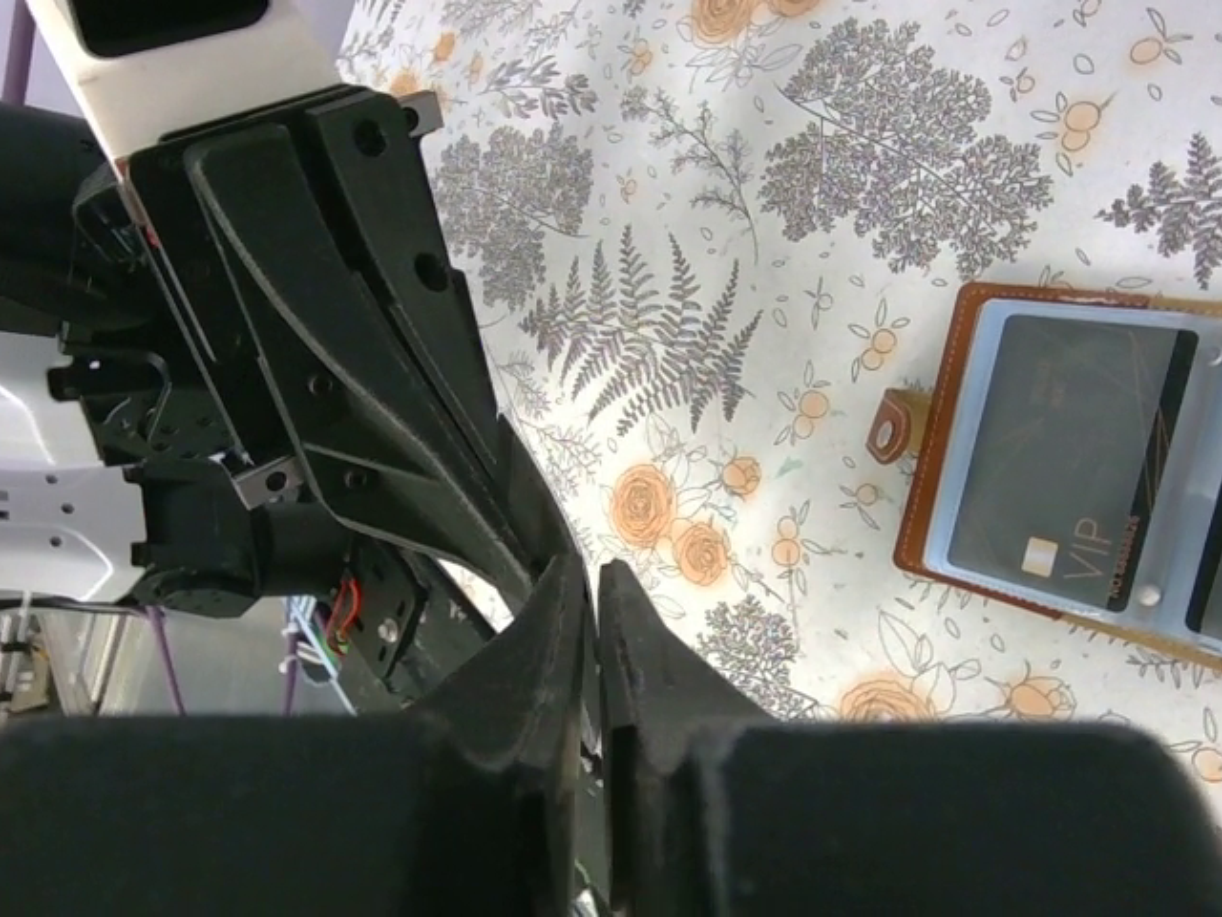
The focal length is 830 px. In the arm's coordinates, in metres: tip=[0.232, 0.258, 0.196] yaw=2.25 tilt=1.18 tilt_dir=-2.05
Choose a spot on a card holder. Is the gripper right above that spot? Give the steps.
Card holder: pixel (1110, 447)
Where the gripper would land: (968, 570)
Offset right in the image ≈ 0.045 m
Offset up in the image ≈ 0.036 m
Image right, in the arm's axes = (cos(yaw), sin(yaw)) = (cos(2.25), sin(2.25)) = (-0.628, 0.778)
Image up, in the arm's axes = (-sin(yaw), cos(yaw)) = (-0.778, -0.628)
Move = offset right × image right + offset up × image up = 0.045 × (-0.628, 0.778) + 0.036 × (-0.778, -0.628) = (-0.056, 0.012) m
New position = tip + move = (0.232, 0.258) + (-0.056, 0.012) = (0.176, 0.270) m
Distance to move = √((-0.056)² + 0.012²) = 0.057 m
Lined up (within 0.02 m)? 0.057 ≥ 0.02, so no
